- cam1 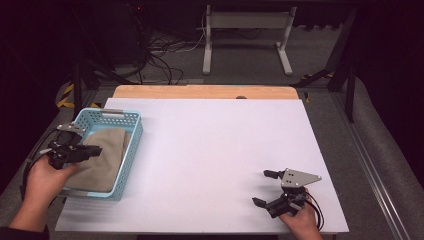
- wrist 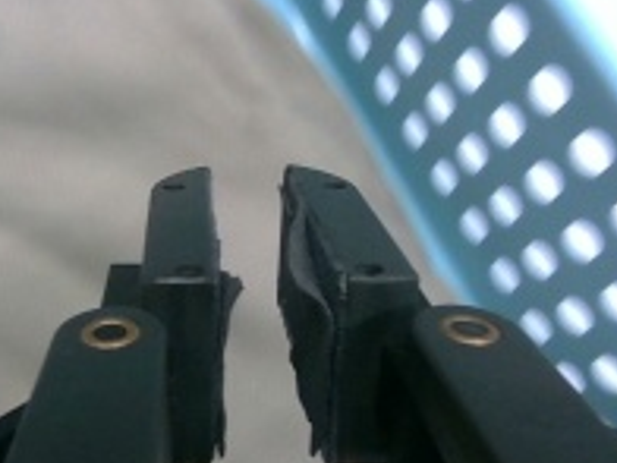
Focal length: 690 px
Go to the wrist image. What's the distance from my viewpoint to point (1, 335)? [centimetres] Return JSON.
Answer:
{"result_cm": 16.6}
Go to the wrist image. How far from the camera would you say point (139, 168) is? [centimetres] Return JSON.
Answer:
{"result_cm": 18.8}
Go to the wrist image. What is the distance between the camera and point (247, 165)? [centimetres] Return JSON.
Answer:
{"result_cm": 19.5}
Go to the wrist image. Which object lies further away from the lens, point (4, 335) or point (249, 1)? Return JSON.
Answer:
{"result": "point (249, 1)"}
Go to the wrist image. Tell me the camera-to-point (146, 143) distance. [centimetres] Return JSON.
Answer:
{"result_cm": 19.0}
